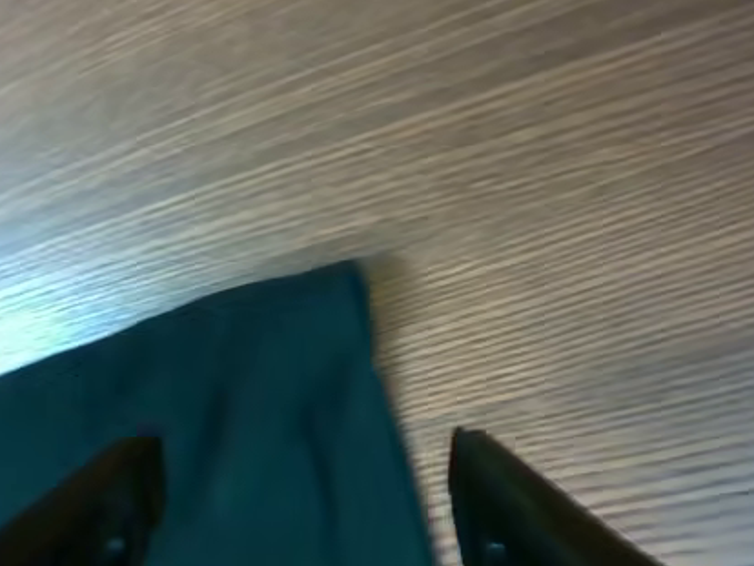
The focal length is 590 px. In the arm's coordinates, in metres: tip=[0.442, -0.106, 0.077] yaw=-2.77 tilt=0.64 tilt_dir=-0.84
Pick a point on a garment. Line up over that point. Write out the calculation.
Garment: at (241, 375)
Where the gripper would land: (379, 401)
Gap right in the picture ≈ -0.045 m
Gap up in the picture ≈ 0.006 m
Picture right, in the arm's axes = (cos(yaw), sin(yaw)) = (cos(-2.77), sin(-2.77)) = (-0.932, -0.363)
Picture up, in the arm's axes = (-sin(yaw), cos(yaw)) = (0.363, -0.932)
Move = gap right * picture right + gap up * picture up = -0.045 * (-0.932, -0.363) + 0.006 * (0.363, -0.932) = (0.044, 0.011) m
Goal = tip + move = (0.442, -0.106) + (0.044, 0.011) = (0.486, -0.095) m
Distance to move = sqrt(0.044^2 + 0.011^2) = 0.045 m
Lined up before moving (within 0.02 m)? 0.045 >= 0.02, so no
